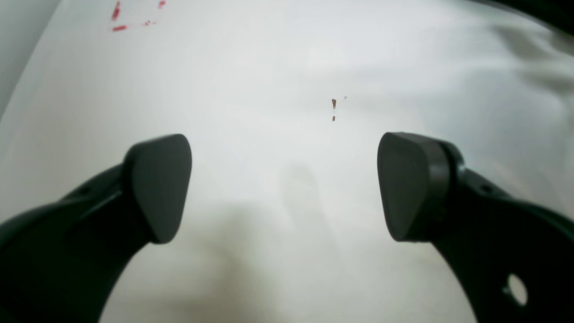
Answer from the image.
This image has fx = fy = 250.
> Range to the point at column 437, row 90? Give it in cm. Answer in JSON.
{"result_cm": 22.4}
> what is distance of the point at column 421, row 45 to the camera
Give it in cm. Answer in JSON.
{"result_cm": 24.6}
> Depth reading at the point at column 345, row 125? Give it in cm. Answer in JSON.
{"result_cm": 23.4}
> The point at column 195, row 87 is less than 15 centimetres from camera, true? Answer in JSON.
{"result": false}
